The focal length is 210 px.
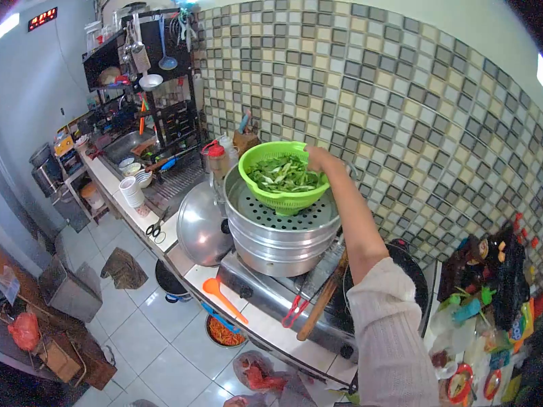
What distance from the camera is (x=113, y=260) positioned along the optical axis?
148.1 centimetres

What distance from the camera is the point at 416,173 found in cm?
56.2

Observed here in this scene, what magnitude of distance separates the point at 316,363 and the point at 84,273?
221.1cm

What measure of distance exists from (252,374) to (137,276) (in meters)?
1.184

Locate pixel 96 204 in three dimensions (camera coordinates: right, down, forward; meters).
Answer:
(-1.825, -0.001, 1.613)

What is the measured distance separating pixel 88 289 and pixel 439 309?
96.82 inches

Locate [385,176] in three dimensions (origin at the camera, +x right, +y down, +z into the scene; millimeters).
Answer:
(398, -95, 644)

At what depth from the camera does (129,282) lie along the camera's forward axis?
1331 mm

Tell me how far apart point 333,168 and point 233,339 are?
1.247 m

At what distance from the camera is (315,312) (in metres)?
0.599

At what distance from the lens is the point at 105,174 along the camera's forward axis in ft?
5.571

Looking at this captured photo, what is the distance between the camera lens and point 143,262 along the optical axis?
146.6cm

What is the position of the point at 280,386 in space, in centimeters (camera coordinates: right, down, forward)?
(7.6, 111.7, 91.4)

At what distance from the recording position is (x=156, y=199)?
2.728 ft

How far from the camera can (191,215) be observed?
68.3 cm

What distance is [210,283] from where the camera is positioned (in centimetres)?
75.4

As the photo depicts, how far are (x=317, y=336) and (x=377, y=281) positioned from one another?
0.497 meters

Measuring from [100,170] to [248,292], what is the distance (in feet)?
7.095
